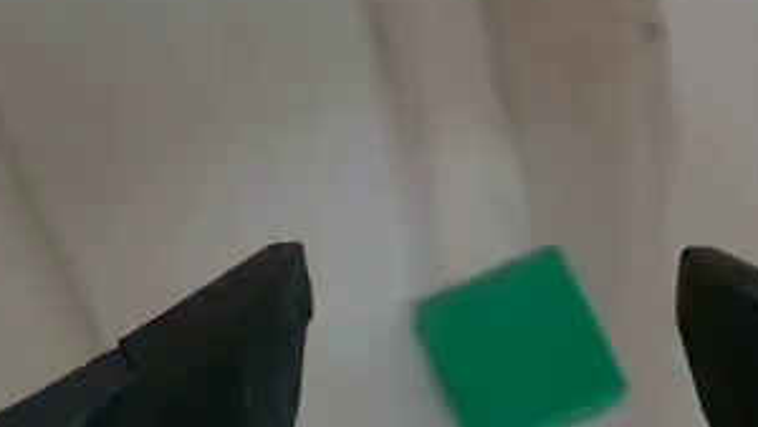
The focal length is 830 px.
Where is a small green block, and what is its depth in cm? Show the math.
Pixel: (521, 354)
Edges: (440, 388), (597, 319)
Size in the image = √((597 − 440)² + (388 − 319)²) = 171 px
Physical size ≈ 3.3 cm
Depth = focal length × physical size ÷ size in the image = 830 × 3.3 ÷ 171 = 16.0 cm
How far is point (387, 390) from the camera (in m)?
0.158
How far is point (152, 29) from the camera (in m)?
0.129
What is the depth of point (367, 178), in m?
0.144
